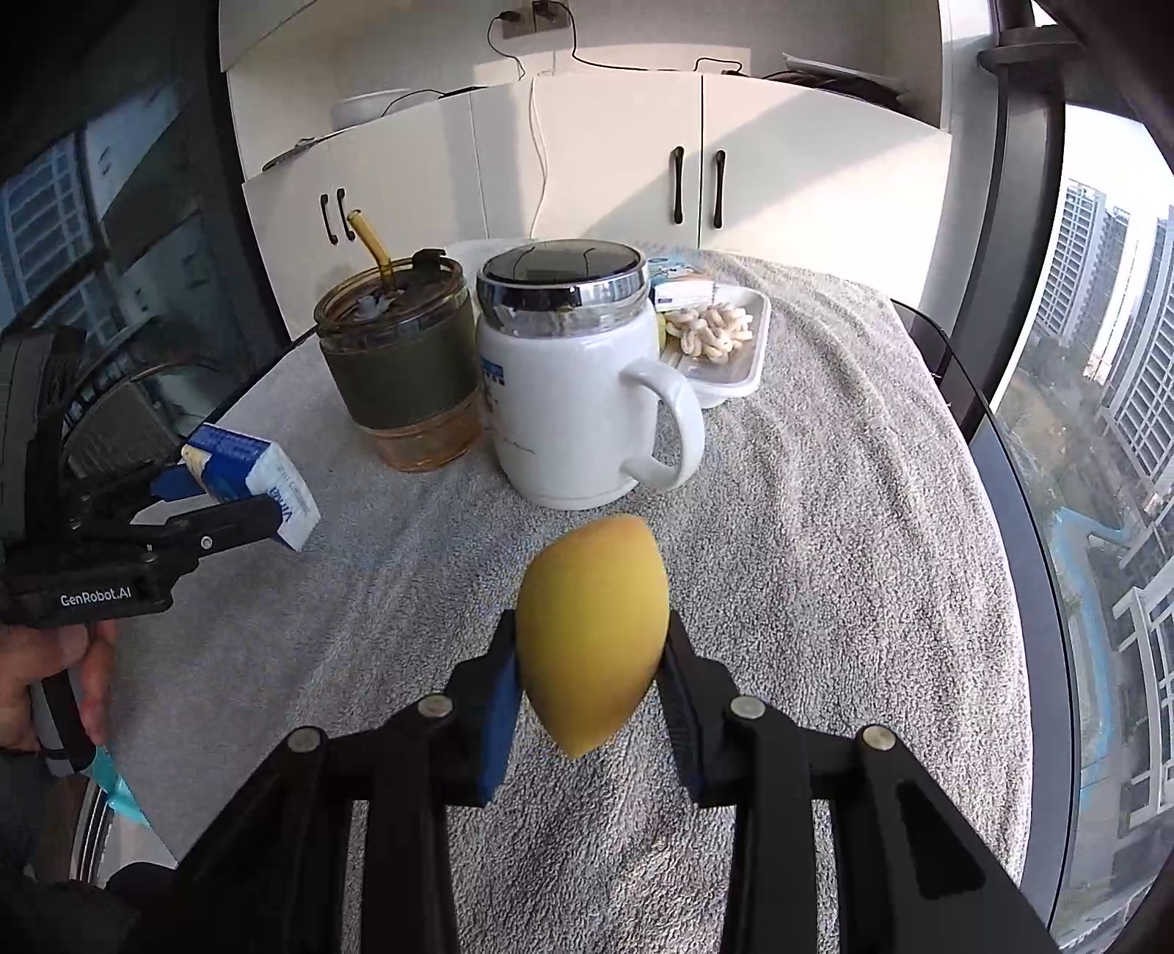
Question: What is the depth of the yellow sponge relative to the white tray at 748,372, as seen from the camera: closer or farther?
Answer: closer

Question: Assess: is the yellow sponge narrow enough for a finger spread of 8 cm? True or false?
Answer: True

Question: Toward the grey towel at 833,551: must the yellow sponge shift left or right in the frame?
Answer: right

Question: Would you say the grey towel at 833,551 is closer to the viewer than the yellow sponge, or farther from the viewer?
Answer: farther

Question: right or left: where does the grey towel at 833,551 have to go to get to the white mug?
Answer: left

